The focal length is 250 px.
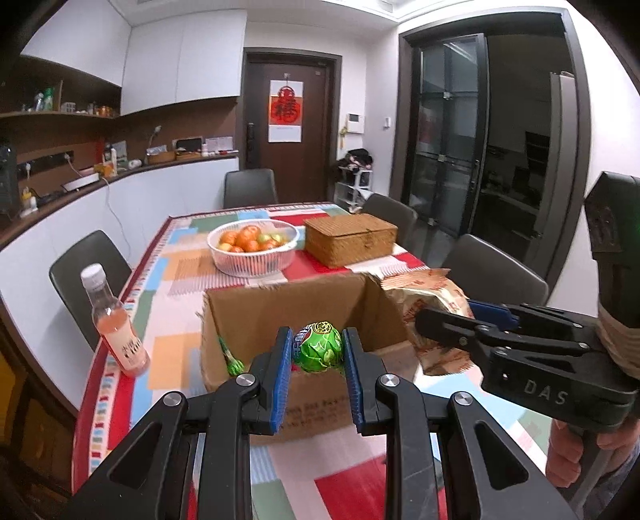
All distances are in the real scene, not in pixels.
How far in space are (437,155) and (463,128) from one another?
34.1 centimetres

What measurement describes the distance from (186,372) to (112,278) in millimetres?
645

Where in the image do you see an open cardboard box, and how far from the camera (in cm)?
(256, 312), 31.9 cm

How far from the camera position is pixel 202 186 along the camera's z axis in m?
1.743

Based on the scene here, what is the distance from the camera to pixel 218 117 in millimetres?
1722

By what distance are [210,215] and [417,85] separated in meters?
1.851

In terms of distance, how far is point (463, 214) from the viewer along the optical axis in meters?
1.408

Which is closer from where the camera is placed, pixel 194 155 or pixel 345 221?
pixel 345 221

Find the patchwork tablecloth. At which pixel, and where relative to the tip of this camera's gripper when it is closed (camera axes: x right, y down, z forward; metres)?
[172,288], offset (-0.362, 0.006, 0.409)

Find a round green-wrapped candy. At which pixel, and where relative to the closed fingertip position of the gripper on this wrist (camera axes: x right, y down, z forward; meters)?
(319, 347), offset (0.001, 0.000, -0.021)

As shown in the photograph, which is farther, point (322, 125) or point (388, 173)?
point (322, 125)

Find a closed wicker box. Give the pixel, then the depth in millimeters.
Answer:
(350,238), 645 millimeters

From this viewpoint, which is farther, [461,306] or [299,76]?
[299,76]

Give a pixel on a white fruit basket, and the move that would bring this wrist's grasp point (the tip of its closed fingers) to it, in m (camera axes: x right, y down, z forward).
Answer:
(254, 248), offset (-0.153, -0.092, 0.458)

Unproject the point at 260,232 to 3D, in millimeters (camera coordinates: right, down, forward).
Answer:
(-179, -126, 757)

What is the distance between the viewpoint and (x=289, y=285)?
31.8 centimetres

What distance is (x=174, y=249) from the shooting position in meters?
0.737

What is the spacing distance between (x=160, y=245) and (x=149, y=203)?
1255 millimetres

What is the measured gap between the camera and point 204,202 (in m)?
1.808

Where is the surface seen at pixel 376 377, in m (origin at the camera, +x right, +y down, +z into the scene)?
(0.022, 0.039, 0.084)

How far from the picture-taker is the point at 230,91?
1.422 m

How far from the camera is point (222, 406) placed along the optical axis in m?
0.065
